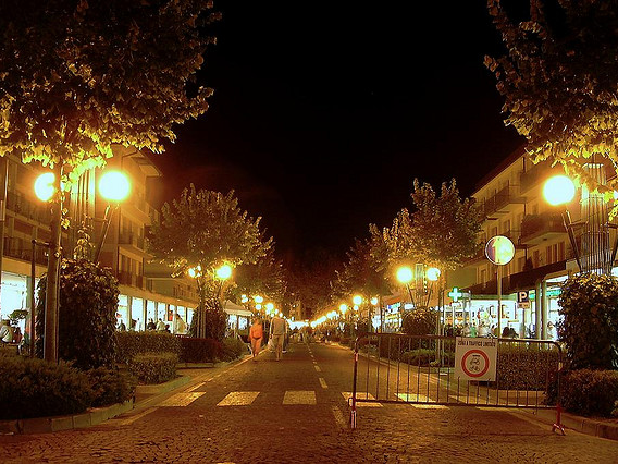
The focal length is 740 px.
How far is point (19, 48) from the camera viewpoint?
969cm

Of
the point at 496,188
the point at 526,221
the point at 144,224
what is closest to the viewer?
the point at 526,221

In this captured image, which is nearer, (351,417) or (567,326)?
(351,417)

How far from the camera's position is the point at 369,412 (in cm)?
1179

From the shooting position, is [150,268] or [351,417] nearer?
[351,417]

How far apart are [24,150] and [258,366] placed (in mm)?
14570

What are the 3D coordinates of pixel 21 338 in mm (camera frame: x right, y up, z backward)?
(-10042, -3702, -25735)

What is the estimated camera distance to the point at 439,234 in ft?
91.3

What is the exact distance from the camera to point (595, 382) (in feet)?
36.5

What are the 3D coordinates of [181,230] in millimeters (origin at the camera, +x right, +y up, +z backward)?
(-5084, 64, -29439)

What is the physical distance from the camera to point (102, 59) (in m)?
10.3

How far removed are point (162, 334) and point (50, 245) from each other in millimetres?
10668

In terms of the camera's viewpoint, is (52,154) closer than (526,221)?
Yes

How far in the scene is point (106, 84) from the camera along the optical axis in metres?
10.5

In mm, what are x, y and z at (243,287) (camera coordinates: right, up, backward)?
(-4237, -3535, -47709)

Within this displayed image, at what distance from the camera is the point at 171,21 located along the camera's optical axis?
1069 cm

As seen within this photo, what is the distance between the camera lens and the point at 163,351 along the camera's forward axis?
2121 centimetres

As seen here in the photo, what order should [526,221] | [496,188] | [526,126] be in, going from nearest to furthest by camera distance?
1. [526,126]
2. [526,221]
3. [496,188]

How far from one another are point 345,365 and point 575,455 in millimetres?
17213

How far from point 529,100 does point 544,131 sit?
0.56 meters

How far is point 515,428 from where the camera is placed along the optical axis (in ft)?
34.5

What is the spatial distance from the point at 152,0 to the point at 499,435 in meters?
7.66

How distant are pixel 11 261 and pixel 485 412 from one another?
100 feet
